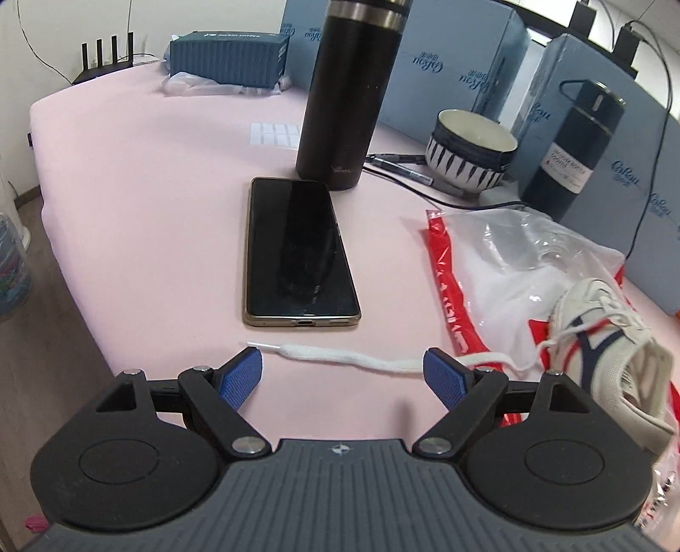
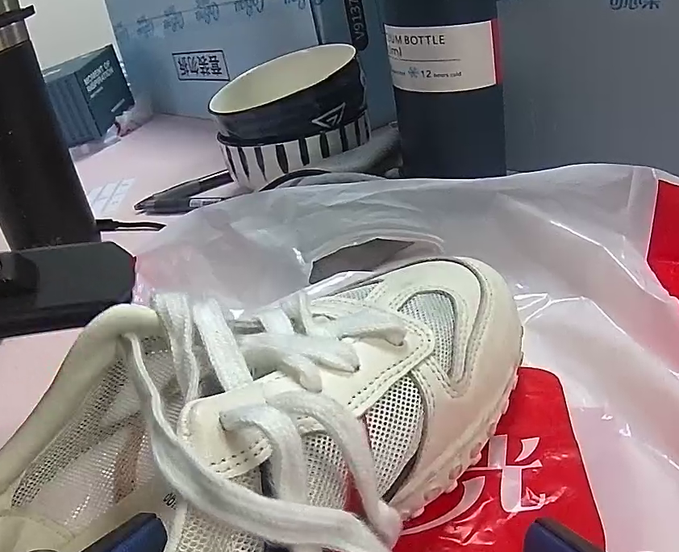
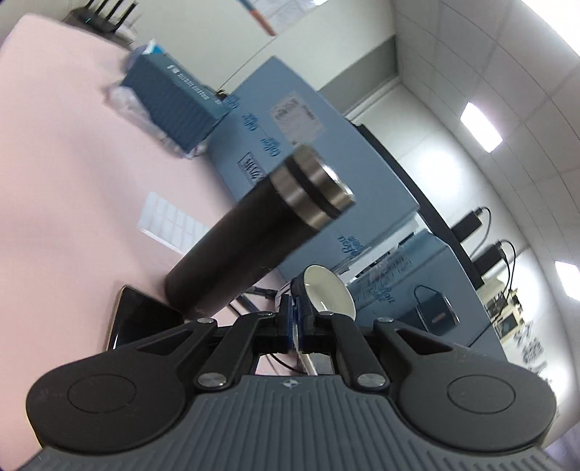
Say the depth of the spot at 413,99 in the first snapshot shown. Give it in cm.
46.8 centimeters
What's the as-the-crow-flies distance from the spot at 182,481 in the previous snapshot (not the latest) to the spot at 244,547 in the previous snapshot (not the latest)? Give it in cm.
1.9 centimeters
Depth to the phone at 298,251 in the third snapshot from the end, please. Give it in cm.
23.2 centimeters
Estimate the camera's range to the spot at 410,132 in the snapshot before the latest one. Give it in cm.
36.2 centimeters
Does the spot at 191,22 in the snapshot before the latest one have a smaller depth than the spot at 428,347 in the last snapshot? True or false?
false
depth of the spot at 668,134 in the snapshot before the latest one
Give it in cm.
33.4 centimeters
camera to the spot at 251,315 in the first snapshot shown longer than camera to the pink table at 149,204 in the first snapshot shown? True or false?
false
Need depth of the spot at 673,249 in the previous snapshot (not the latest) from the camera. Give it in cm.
27.1 centimeters
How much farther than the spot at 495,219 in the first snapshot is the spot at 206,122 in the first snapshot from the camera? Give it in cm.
10.2 centimeters
